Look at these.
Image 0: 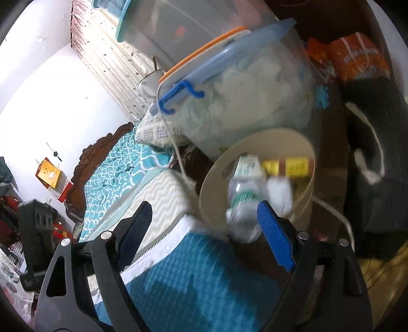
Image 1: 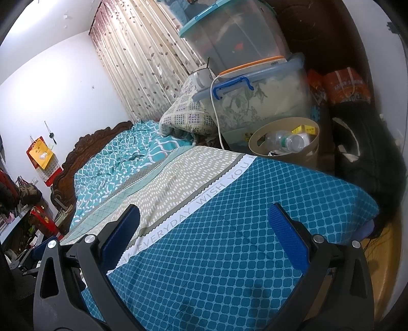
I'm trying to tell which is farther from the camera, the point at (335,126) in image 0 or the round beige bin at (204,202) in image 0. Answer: Farther: the point at (335,126) in image 0
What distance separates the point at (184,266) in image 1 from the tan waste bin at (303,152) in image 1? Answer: About 32.7 centimeters.
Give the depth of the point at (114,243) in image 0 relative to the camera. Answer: I'd estimate 6.3 centimeters.
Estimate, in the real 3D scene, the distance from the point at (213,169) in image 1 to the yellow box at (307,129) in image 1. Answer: About 27.4 centimeters apart.
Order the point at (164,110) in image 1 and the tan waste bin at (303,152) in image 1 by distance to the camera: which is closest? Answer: That's the tan waste bin at (303,152) in image 1.
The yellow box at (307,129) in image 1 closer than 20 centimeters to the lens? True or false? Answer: False.
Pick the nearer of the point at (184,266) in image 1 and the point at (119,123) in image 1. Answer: Pretty sure it's the point at (184,266) in image 1.
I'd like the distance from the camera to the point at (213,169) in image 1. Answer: Roughly 40.8 centimeters from the viewpoint.
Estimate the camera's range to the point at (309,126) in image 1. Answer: Approximately 34.3 centimeters.
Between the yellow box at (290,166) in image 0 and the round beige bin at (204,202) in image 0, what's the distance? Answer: About 16.3 centimeters apart.
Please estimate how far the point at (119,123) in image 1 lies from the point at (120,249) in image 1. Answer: It comes to 264.8 centimeters.
